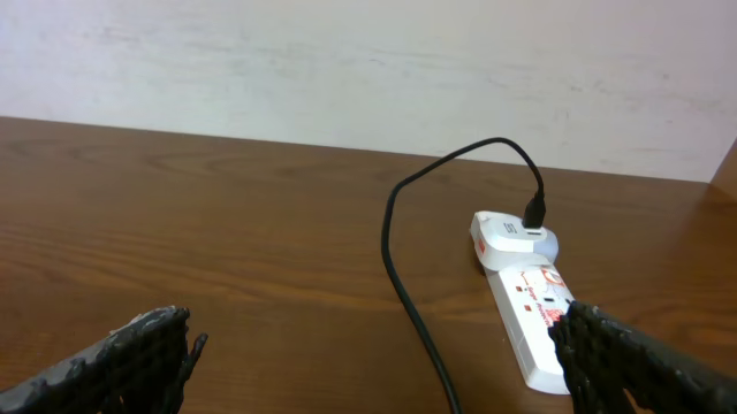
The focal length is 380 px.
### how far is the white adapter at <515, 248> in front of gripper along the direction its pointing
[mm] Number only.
213

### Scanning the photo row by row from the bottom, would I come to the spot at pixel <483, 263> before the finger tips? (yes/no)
No

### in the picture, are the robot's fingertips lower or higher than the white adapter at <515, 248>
Lower

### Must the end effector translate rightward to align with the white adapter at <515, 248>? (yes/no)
Yes

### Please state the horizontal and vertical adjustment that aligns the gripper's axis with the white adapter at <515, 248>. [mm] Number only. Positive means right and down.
[131, 100]

